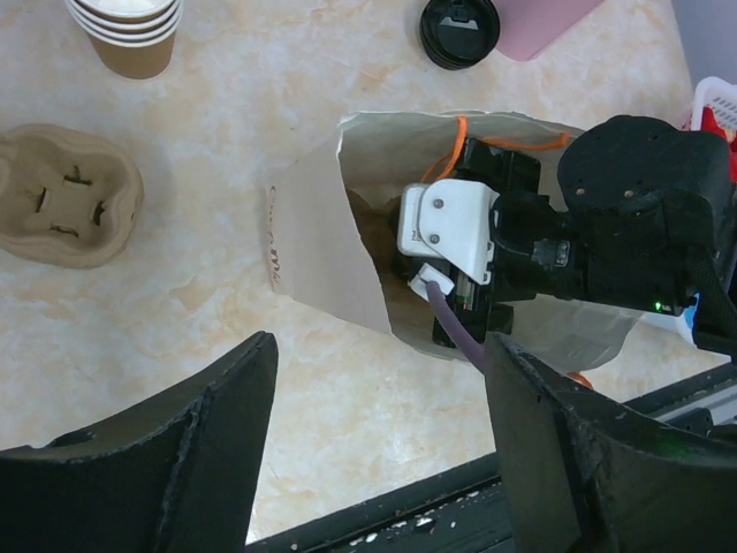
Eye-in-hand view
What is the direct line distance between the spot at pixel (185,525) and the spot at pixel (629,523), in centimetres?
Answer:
roughly 6.5 centimetres
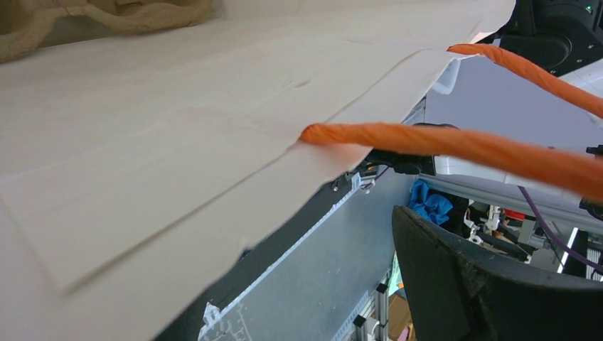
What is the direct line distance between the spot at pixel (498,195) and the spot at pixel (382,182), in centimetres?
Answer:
roughly 33.9 centimetres
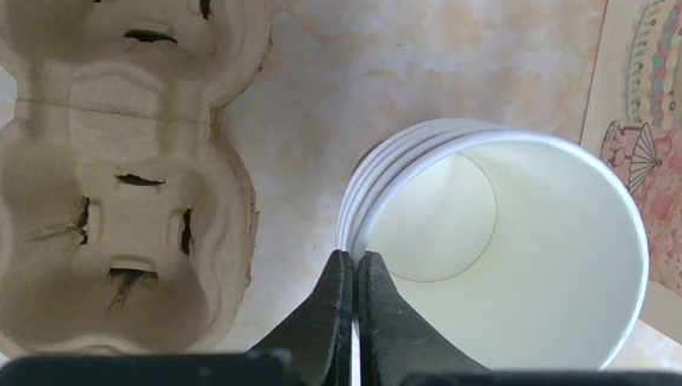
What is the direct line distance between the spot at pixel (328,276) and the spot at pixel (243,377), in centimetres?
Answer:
roughly 8.9 centimetres
